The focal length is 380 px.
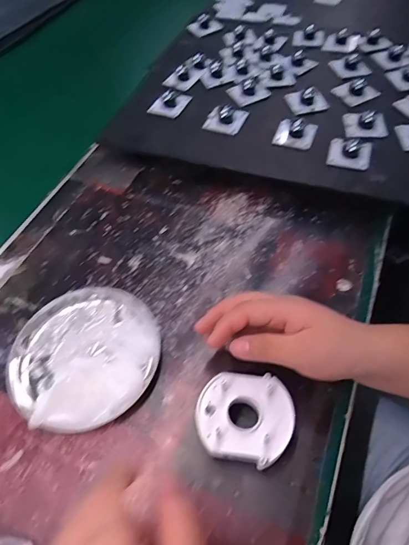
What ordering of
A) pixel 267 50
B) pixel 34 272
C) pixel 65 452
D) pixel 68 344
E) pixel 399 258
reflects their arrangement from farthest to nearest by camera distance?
pixel 399 258, pixel 267 50, pixel 34 272, pixel 68 344, pixel 65 452

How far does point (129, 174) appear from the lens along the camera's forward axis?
0.488 meters

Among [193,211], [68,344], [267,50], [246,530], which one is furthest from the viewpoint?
[267,50]

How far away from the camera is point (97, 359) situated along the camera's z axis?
0.334 meters

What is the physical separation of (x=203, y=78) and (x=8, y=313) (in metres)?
0.404

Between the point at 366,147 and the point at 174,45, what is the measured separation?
15.10 inches

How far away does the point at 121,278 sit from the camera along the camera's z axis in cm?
39.7

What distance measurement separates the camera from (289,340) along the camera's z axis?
0.274m

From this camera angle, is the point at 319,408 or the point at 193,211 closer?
the point at 319,408

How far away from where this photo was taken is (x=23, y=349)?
0.351 metres

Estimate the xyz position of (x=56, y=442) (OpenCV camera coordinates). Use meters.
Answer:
(-0.117, 0.136, 0.305)

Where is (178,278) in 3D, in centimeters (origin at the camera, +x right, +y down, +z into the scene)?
(-2.6, 0.6, 39.3)

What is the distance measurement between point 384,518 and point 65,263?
0.407 m

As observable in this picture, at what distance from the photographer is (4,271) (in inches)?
16.05

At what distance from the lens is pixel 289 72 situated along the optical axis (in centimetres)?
55.1

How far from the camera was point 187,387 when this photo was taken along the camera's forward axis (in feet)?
1.071

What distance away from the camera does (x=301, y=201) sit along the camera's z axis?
0.430m

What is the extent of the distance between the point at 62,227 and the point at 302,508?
360 mm

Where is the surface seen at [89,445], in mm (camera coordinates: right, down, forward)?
(-91, 136, 303)

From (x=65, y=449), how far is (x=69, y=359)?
0.073 meters

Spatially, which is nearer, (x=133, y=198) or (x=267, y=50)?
(x=133, y=198)

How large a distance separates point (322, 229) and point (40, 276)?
0.306 meters
